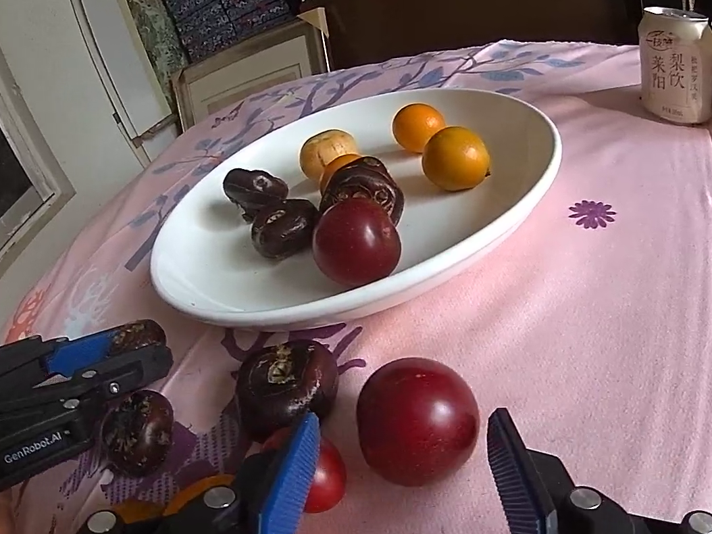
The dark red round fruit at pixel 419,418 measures 37 mm across.
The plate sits 232 mm from the camera.
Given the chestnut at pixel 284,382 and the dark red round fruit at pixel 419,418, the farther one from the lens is the chestnut.
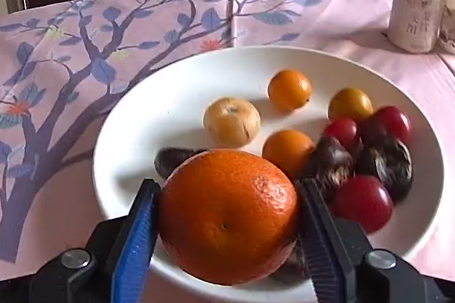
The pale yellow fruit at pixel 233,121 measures 40 mm across.
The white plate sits 313 mm from the camera.
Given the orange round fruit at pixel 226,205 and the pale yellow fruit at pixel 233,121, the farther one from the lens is the pale yellow fruit.
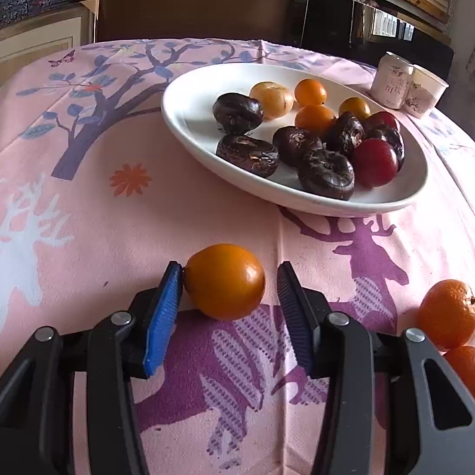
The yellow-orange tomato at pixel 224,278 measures 35 mm across.
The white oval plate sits 243 mm from the camera.
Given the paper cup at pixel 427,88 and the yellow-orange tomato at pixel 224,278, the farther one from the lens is the paper cup.
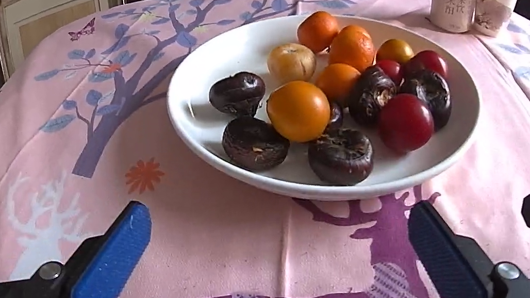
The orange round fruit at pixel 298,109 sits 185 mm from the camera.
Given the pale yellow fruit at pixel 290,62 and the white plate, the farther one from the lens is the white plate.
